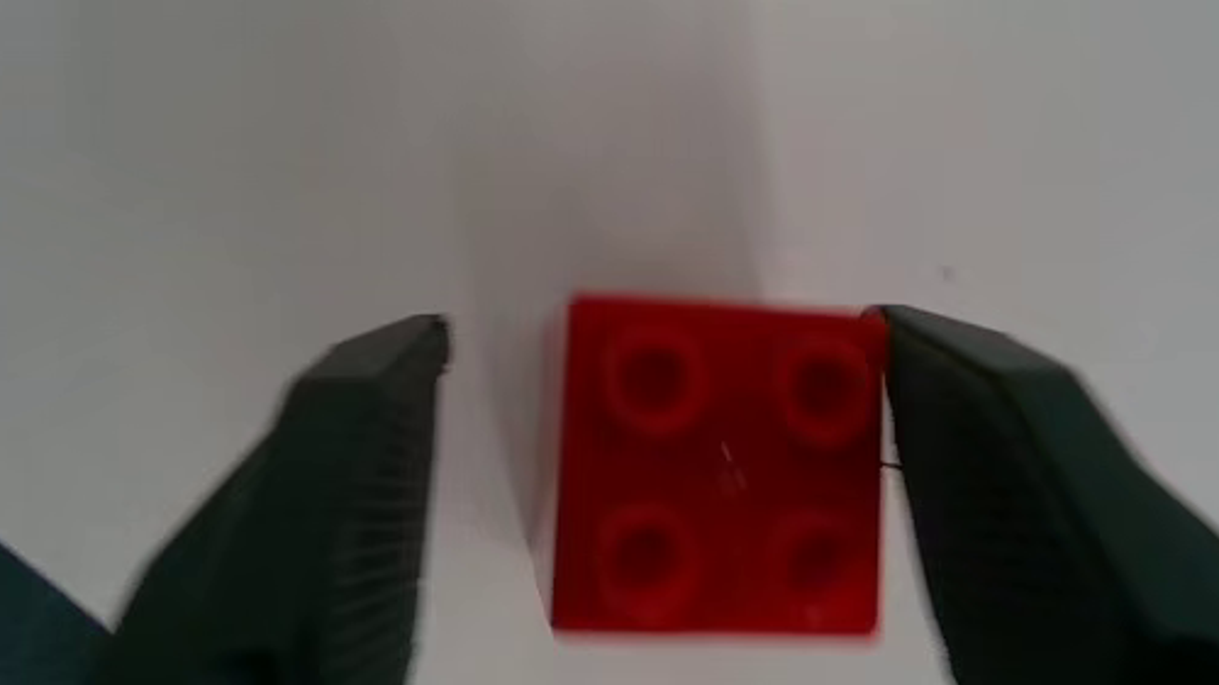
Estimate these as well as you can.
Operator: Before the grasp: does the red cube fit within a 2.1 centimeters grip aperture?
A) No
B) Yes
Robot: A
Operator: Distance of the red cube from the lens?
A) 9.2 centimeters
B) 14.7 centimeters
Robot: A
